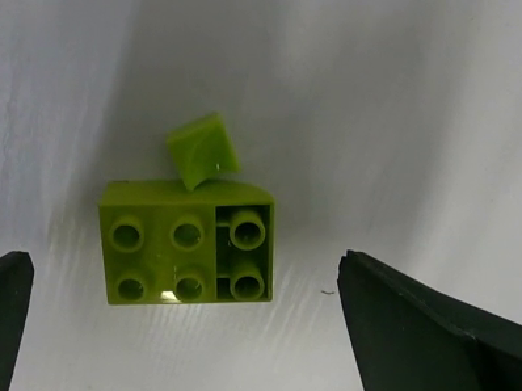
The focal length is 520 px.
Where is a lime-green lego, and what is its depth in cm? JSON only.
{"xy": [179, 246], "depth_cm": 13.7}
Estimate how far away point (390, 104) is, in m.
0.146
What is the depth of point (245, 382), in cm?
17.9
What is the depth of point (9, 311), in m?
0.132
